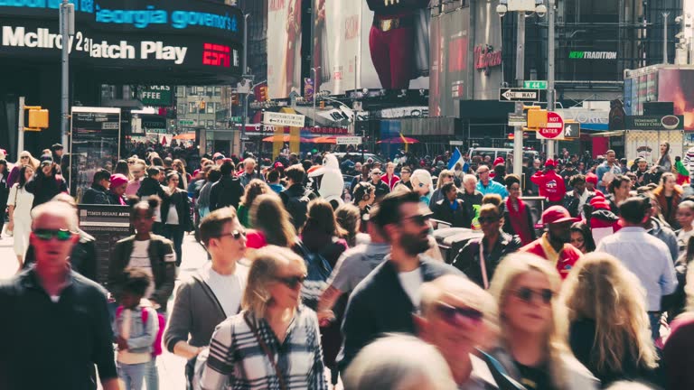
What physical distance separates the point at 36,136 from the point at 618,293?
40.4 m

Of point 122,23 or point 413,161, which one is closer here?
point 122,23

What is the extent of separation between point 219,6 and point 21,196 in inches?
1046

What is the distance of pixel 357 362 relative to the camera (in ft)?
10.2

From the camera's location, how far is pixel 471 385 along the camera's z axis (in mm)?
4348

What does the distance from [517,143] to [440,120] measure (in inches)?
2147

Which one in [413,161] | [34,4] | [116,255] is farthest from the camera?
[413,161]

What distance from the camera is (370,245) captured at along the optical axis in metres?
7.41

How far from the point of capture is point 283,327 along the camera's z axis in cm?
531

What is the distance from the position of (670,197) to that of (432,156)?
65294mm

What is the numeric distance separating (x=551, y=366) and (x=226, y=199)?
12.4 metres

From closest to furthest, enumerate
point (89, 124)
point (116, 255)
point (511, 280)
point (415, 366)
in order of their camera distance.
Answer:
point (415, 366) < point (511, 280) < point (116, 255) < point (89, 124)

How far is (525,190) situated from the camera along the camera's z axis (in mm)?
26109

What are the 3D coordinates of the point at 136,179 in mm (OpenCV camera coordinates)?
(-2928, -220, 17531)

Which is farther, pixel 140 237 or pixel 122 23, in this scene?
pixel 122 23

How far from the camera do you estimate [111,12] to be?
40875 mm

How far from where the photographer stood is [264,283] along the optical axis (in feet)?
17.4

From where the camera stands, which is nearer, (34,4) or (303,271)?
(303,271)

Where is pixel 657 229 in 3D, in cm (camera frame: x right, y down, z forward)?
(262, 29, 1060)

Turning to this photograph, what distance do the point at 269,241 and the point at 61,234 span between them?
3194mm

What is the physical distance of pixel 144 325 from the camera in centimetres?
745

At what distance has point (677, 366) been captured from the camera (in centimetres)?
546

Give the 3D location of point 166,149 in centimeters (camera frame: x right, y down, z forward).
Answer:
(-973, -246, 6788)
